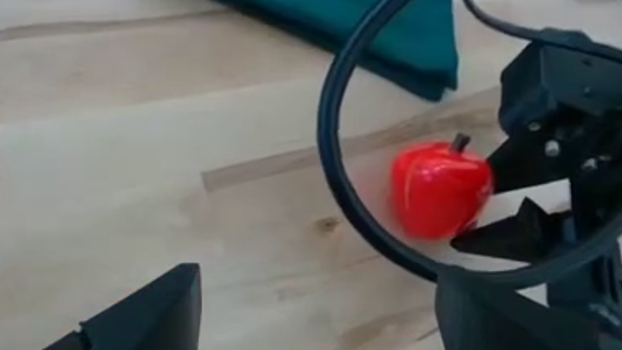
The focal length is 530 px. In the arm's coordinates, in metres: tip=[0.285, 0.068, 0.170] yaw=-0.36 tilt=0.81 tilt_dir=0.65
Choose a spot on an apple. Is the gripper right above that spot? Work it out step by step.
Apple: at (440, 191)
Going straight down, the gripper lands at: (120, 331)
Error right in the picture ≈ 0.159 m
Error up in the picture ≈ 0.078 m
Picture right, in the arm's axes = (cos(yaw), sin(yaw)) = (cos(-0.36), sin(-0.36)) = (0.936, -0.352)
Picture up, in the arm's axes = (-sin(yaw), cos(yaw)) = (0.352, 0.936)
Move = error right × picture right + error up × picture up = 0.159 × (0.936, -0.352) + 0.078 × (0.352, 0.936) = (0.176, 0.017) m
Target = tip + move = (0.285, 0.068) + (0.176, 0.017) = (0.461, 0.085) m
Length of the move = √(0.176² + 0.017²) = 0.177 m
Lined up (within 0.02 m)? 0.177 ≥ 0.02, so no
